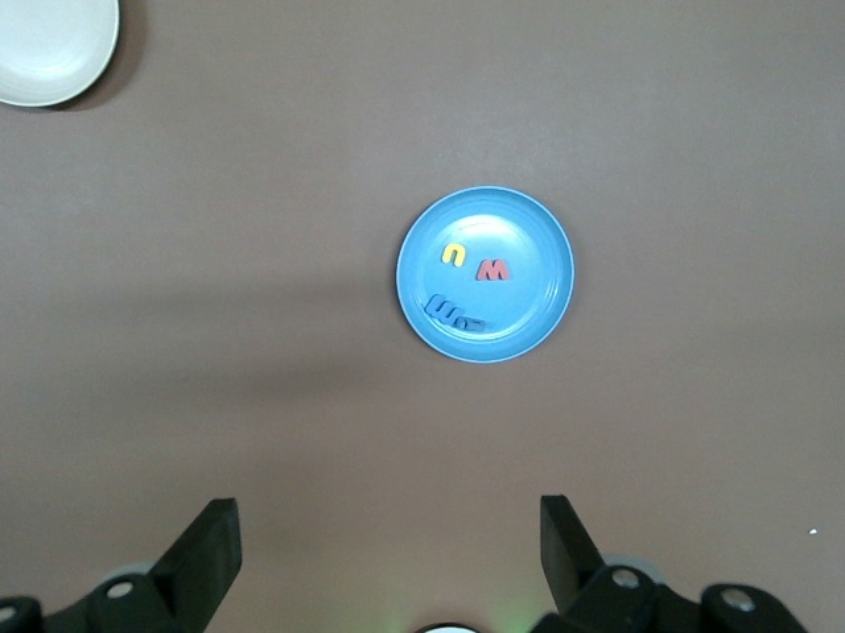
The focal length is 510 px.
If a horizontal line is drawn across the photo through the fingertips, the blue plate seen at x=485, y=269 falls above it.
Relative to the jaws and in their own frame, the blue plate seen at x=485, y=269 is 8.3 centimeters right, 6.6 centimeters up and 43.0 centimeters forward.
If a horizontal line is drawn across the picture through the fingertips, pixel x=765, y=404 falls above it.
